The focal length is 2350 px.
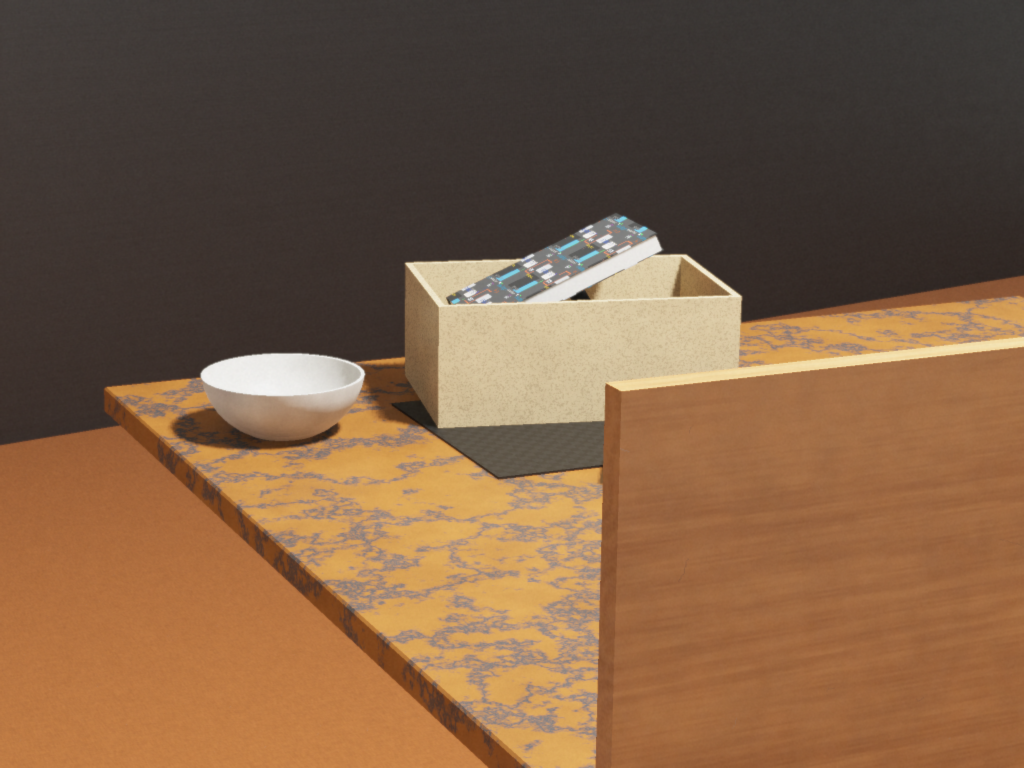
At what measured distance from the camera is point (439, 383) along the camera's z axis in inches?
88.70

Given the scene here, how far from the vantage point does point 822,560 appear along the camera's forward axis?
1.409m

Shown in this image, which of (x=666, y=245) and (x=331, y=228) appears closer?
(x=331, y=228)

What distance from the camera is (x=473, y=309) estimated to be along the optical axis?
7.352ft

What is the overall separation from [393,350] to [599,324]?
351.1cm

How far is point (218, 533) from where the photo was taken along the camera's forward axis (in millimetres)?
4634

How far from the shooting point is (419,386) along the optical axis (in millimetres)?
2364

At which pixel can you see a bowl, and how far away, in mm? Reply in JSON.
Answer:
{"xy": [282, 380], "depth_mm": 2311}

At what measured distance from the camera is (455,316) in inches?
88.15

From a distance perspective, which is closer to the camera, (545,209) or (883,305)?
(545,209)

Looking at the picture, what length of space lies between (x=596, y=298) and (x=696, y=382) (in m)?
1.130

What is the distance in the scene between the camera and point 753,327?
105.96 inches

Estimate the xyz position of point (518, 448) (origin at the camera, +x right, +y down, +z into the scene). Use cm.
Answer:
(0.6, 6.1, 220.1)

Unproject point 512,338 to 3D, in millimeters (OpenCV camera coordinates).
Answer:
(0, -44, 2256)

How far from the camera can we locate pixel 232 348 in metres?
5.491

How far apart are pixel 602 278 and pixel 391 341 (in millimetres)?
3476

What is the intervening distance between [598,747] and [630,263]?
0.970 meters

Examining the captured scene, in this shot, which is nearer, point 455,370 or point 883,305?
point 455,370
